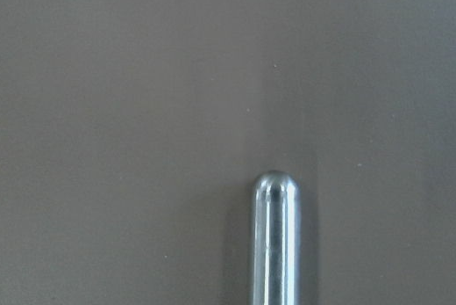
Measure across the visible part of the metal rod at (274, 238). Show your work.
True span ≈ 2.3 cm
Endpoints: (250, 238), (300, 238)
Apparent span = 300 − 250 = 50 px
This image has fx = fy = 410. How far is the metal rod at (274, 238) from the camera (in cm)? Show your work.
Depth = focal length × true span ÷ apparent span = 410 × 2.3 ÷ 50 = 18.9 cm
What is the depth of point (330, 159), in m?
0.209
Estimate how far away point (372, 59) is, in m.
0.210
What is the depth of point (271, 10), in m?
0.215
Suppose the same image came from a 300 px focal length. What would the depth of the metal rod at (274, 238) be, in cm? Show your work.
Depth = focal length × true span ÷ apparent span = 300 × 2.3 ÷ 50 = 13.8 cm
